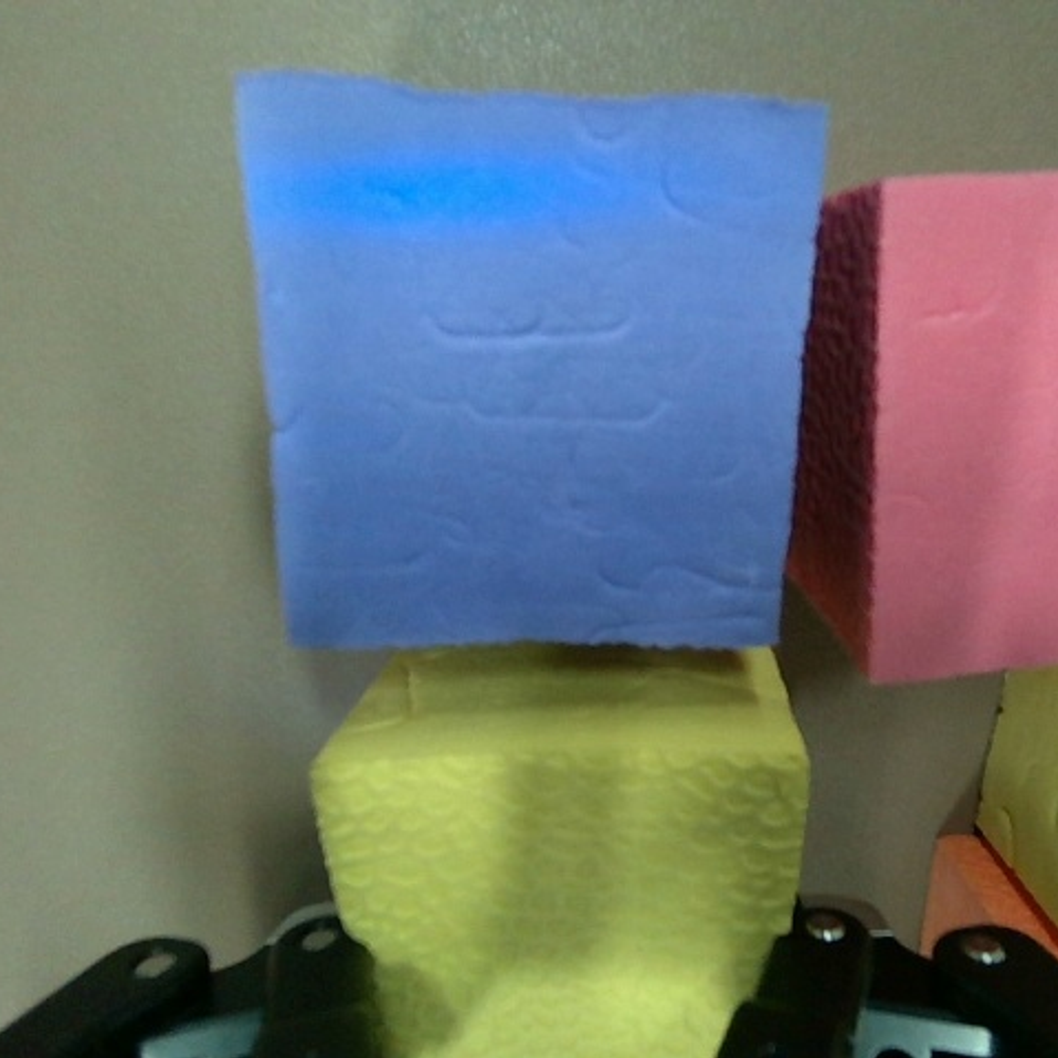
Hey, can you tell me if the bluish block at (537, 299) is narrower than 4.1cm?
No.

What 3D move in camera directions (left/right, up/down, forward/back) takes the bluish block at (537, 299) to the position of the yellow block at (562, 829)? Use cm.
Right by 0.1cm; down by 6.1cm; forward by 1.4cm.

